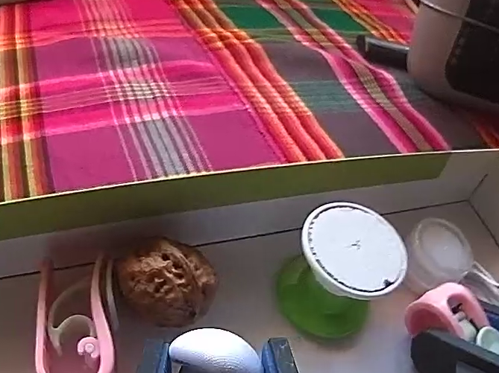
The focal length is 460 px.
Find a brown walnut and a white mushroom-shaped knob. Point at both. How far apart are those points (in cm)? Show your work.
Brown walnut: pixel (166, 281), depth ≈ 12.4 cm
White mushroom-shaped knob: pixel (218, 363), depth ≈ 10.7 cm
Difference across the image ≈ 2.3 cm
Depth difference = 12.4 − 10.7 = 1.7 cm
Straight-line distance = √(difference across the image² + depth difference²) = √(2.3² + 1.7²) = 2.9 cm
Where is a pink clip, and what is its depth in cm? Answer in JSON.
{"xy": [73, 341], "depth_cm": 11.8}
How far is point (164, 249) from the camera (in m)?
0.130
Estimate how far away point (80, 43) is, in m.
0.231
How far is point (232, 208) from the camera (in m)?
0.149
